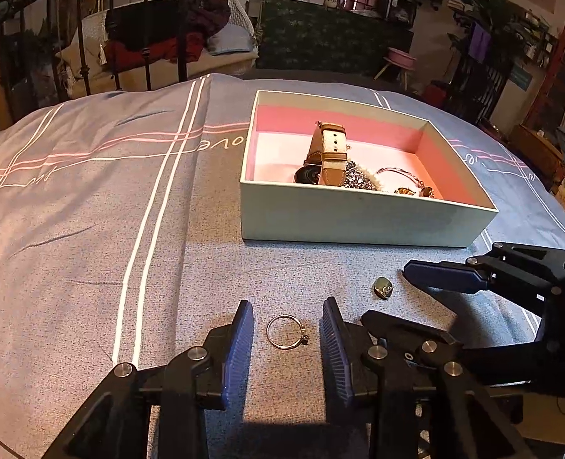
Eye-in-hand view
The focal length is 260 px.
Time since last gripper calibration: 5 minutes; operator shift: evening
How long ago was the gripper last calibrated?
5 minutes ago
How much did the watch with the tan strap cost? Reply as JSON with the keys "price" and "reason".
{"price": null, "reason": "The photo doesn't show what the watch cost, so I can't tell."}
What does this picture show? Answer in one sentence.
Dark gripper jaws are positioned around a small ring on a fabric-covered surface, in front of an open box of jewelry.
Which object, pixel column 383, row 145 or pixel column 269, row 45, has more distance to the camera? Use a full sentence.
Ranking pixel column 383, row 145 and pixel column 269, row 45 by depth, the farther comes out as pixel column 269, row 45.
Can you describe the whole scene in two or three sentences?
A grayish-blue cover with white and pink stripes is spread across the foreground, with a small ring, a small greenish item and an open pink-lined box holding a watch and jewelry on it. Dark gripper parts reach in from the bottom and right edges. Behind is a cluttered room with a seat piled with fabric and cushions, a small pink-topped stool and some dark metal bars.
